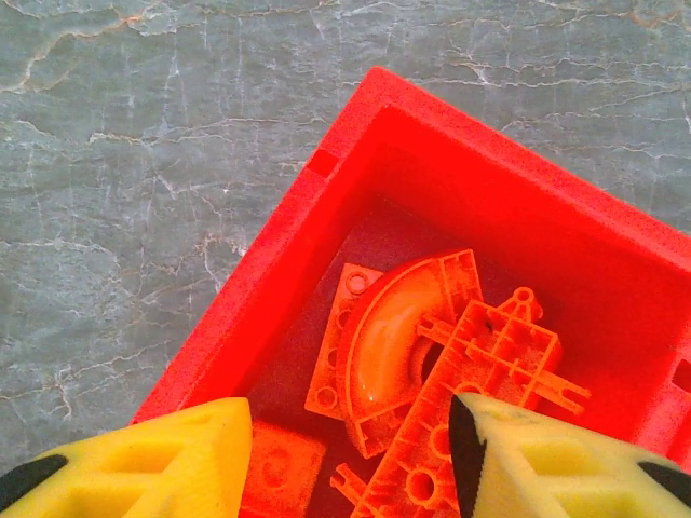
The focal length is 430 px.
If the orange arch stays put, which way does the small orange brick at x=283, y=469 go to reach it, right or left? Right.
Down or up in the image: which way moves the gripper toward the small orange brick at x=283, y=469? Down.
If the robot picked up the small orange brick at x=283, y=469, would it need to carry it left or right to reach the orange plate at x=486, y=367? Right.
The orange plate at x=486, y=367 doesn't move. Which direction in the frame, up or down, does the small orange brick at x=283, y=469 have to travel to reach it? Up.
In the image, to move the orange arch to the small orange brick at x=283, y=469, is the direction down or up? Down.
